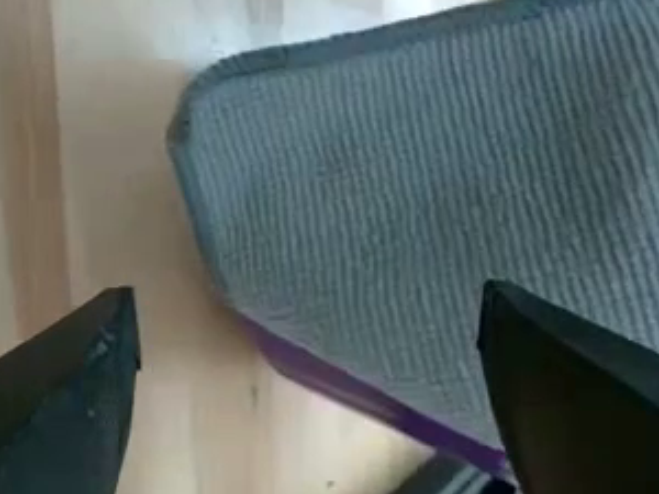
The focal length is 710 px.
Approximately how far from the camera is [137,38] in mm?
210

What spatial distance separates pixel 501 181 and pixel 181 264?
0.13 metres

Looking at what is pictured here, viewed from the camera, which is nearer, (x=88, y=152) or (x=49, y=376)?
(x=49, y=376)

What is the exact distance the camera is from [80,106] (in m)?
0.20

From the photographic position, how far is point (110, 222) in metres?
0.21

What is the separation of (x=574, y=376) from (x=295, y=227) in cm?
7.1

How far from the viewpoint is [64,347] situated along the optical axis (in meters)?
0.08

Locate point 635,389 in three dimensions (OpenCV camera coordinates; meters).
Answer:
(0.030, 0.014, 0.075)

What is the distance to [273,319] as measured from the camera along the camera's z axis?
15.2cm

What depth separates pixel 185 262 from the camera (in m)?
0.24

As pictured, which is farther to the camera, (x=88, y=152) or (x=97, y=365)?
(x=88, y=152)

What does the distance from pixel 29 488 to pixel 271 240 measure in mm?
85

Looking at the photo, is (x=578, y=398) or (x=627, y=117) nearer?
(x=578, y=398)

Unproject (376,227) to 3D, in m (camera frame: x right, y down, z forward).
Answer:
(0.009, -0.004, 0.140)

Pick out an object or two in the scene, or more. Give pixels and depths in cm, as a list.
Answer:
- grey cloth [479, 198]: 13.6 cm

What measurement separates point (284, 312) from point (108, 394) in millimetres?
65

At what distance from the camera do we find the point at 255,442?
0.896 feet

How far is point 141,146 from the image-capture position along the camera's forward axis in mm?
218
